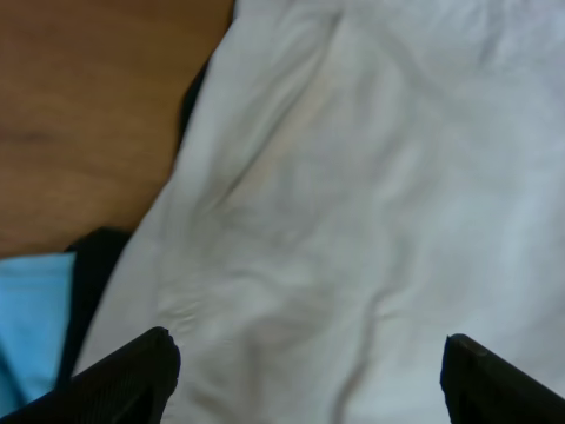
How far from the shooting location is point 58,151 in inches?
10.27

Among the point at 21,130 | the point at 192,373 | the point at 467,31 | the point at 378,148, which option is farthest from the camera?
the point at 21,130

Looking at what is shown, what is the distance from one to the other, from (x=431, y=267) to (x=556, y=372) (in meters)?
0.089

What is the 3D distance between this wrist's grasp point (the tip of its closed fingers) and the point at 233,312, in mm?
100

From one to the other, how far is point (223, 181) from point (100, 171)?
0.104 metres

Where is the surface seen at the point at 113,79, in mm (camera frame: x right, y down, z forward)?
(-116, -92, 272)

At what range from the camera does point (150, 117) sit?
0.265m

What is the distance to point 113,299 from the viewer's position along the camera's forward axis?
0.193m

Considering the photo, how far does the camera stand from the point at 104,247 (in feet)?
0.681

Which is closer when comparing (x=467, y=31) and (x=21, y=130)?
(x=467, y=31)

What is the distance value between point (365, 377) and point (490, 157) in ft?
0.464

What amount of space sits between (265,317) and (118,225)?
120 millimetres

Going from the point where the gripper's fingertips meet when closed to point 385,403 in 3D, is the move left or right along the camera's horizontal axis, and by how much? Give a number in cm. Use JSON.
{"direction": "right", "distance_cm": 4.7}

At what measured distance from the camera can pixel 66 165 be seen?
259 mm

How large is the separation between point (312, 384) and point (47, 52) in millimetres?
280

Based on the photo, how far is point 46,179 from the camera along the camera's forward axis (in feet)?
0.842

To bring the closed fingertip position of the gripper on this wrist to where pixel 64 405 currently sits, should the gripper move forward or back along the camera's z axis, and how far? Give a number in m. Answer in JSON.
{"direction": "back", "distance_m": 0.034}

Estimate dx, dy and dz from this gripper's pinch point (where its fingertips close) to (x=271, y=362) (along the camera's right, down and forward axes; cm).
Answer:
(-1.1, 4.0, 9.4)

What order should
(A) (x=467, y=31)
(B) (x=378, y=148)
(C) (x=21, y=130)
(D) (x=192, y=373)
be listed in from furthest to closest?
(C) (x=21, y=130) → (A) (x=467, y=31) → (B) (x=378, y=148) → (D) (x=192, y=373)

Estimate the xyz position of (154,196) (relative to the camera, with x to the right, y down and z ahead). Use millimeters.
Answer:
(-82, -10, 254)

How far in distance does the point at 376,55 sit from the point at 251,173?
104 millimetres

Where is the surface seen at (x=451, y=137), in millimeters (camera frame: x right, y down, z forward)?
(97, -43, 212)

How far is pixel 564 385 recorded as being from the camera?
0.632ft

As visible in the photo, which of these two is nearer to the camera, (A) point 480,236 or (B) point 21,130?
(A) point 480,236

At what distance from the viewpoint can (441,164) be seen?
8.16 inches

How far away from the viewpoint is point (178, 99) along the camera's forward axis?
268 mm
